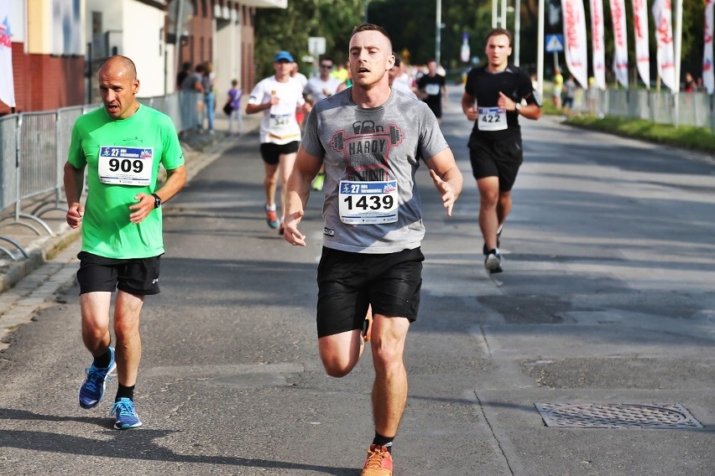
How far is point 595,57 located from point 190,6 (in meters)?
19.0

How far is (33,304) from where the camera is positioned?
9.73 meters

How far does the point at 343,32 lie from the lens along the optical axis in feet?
227

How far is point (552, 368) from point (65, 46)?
20.2m

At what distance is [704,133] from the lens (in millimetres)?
32031

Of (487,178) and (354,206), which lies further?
(487,178)

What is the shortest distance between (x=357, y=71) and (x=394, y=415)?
1388mm

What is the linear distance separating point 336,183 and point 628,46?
74394 mm

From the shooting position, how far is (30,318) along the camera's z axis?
362 inches

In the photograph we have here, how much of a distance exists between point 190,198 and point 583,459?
13219 mm

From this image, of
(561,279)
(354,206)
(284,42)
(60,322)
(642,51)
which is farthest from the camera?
(284,42)

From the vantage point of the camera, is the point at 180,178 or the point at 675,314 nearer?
the point at 180,178

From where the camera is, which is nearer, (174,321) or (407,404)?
(407,404)

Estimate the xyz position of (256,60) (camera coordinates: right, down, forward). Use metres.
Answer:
(-4.83, -8.47, 64.19)

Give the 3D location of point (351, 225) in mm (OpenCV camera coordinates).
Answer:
(-26, -53, 5488)

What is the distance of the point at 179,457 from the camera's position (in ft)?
18.8

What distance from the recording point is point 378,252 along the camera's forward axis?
5477 millimetres

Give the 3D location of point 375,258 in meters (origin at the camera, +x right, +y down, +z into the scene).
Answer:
(0.07, 0.08, 5.49)

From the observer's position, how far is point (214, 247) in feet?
43.0

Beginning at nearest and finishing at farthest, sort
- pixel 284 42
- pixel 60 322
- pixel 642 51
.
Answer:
pixel 60 322 → pixel 642 51 → pixel 284 42

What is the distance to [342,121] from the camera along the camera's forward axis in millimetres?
5438

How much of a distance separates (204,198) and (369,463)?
13.2 meters

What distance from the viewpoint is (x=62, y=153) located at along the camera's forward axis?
49.7 feet
